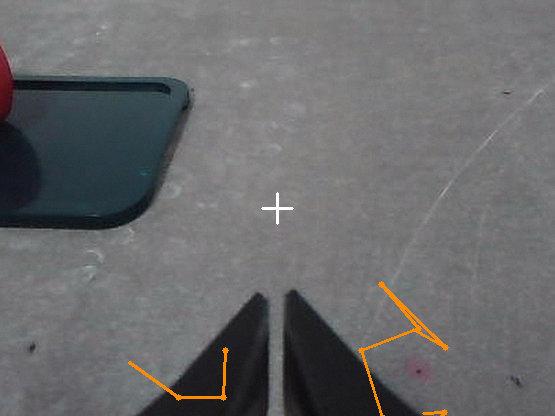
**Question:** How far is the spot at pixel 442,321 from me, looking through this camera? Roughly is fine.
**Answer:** 27 centimeters

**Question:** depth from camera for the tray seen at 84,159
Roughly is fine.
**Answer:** 37 centimeters

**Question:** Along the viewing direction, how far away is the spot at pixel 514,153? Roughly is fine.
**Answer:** 38 centimeters

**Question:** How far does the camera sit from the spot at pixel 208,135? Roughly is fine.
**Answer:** 40 centimeters

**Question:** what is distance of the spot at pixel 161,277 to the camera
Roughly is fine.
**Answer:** 30 centimeters

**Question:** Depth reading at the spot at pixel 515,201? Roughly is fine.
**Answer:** 34 centimeters

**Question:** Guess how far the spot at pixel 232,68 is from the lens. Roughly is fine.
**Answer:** 47 centimeters

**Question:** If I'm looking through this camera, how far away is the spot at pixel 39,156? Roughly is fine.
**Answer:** 37 centimeters

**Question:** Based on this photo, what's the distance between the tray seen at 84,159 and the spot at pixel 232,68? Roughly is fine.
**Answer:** 15 centimeters

